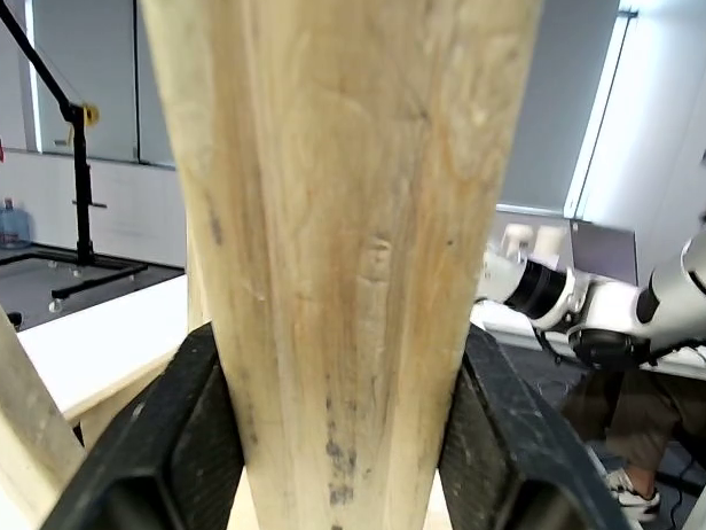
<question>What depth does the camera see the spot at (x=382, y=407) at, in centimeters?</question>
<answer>6.2 centimeters from the camera.</answer>
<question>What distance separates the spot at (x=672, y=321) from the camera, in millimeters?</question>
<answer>About 305 millimeters from the camera.</answer>
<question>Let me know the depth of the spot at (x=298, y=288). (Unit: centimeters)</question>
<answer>I'd estimate 5.5 centimeters.</answer>
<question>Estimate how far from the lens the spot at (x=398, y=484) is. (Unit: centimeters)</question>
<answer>I'd estimate 7.1 centimeters.</answer>
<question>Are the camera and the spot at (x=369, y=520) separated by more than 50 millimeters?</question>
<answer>Yes.</answer>
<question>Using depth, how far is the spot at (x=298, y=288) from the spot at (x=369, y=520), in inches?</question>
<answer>2.3 inches</answer>
